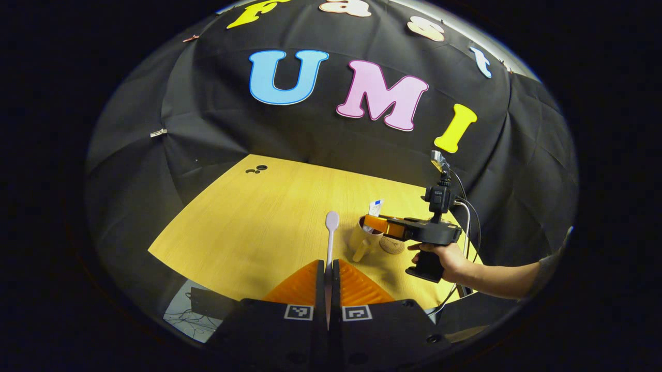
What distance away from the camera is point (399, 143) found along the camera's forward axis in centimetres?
71.0

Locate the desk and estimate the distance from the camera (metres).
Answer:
[247, 227], 0.424 metres

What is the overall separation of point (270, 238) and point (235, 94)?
69.0 centimetres

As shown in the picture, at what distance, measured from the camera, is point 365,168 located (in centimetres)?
81.7

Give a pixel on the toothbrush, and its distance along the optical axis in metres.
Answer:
[331, 227], 0.161 metres

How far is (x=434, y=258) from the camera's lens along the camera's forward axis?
23.8cm

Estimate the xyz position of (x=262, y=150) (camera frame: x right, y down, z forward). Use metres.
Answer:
(-0.352, -0.232, 0.783)

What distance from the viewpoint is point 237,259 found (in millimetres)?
326

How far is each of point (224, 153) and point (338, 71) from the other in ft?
2.273

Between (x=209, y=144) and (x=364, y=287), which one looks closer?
(x=364, y=287)

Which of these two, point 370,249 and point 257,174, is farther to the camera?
point 257,174

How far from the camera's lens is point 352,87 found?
550 millimetres

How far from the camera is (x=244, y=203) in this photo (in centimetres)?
50.5

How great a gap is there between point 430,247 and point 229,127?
89.4 cm

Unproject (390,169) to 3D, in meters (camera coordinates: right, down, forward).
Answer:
(0.310, -0.119, 0.810)

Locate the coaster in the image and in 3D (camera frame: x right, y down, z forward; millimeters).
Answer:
(393, 245), at (198, 197, 468)

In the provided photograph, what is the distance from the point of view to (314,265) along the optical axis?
0.126 m

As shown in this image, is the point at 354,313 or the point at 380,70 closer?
the point at 354,313

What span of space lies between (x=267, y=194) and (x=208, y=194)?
23.1cm

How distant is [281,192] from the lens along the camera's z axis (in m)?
0.601
